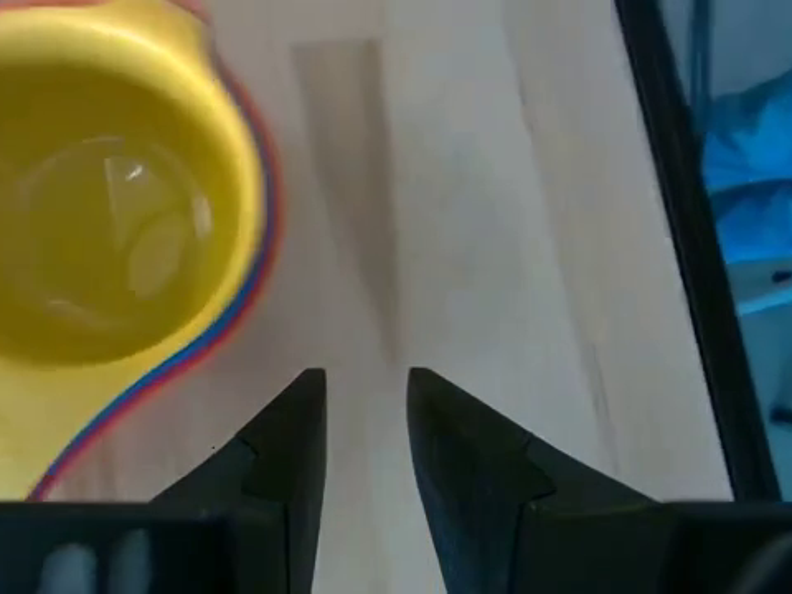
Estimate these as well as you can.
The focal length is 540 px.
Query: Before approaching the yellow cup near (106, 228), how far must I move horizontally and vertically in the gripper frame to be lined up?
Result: Left: 71 mm / up: 24 mm.
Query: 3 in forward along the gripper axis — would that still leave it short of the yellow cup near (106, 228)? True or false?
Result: False.
